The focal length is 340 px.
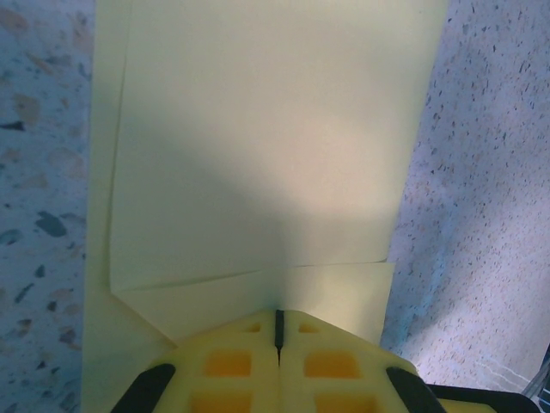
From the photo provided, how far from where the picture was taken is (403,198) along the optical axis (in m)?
0.12

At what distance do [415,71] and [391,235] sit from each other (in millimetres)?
56

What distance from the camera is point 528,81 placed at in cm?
16.5

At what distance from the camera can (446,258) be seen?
0.16 metres

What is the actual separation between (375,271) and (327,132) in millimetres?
58

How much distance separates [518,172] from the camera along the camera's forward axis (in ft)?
0.63

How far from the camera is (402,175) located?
11.6 cm

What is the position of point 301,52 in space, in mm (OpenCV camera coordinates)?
(6, -35, 76)

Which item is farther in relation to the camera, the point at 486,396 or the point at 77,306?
the point at 486,396

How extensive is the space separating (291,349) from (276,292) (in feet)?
0.08

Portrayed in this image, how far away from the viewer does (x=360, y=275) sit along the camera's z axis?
0.12 m

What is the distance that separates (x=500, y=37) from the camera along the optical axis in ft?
0.44

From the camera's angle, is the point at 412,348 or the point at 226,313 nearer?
the point at 226,313

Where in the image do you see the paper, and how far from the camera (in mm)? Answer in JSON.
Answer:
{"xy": [266, 155], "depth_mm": 78}

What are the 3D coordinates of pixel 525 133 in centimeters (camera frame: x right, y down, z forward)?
(13.8, -4.0, 18.3)

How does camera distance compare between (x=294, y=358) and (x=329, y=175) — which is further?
(x=329, y=175)

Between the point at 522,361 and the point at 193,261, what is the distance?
1.465 feet

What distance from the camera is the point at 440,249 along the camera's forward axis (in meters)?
0.15
